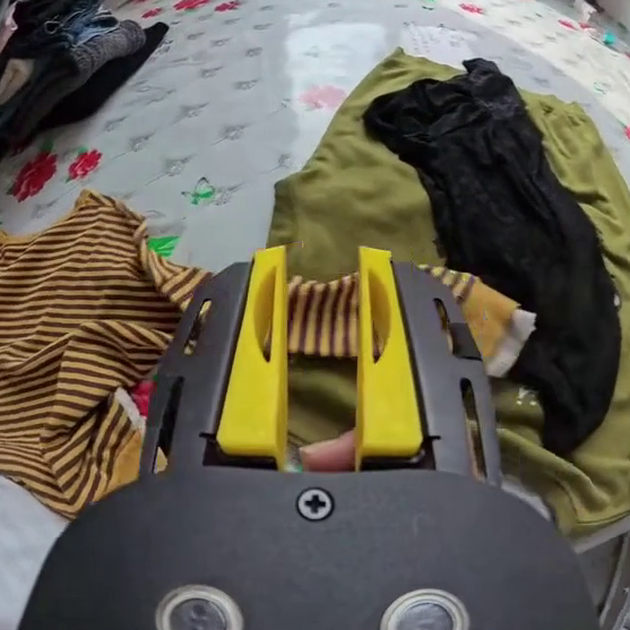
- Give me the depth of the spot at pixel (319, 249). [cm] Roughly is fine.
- 41 centimeters
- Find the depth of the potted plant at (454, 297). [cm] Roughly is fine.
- I can't spot any potted plant.
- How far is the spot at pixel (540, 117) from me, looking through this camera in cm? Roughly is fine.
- 49 centimeters
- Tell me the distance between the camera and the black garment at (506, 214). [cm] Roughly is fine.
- 39 centimeters
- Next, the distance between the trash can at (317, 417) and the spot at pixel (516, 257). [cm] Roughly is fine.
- I don't see the trash can anywhere in the frame.
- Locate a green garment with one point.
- (359, 203)
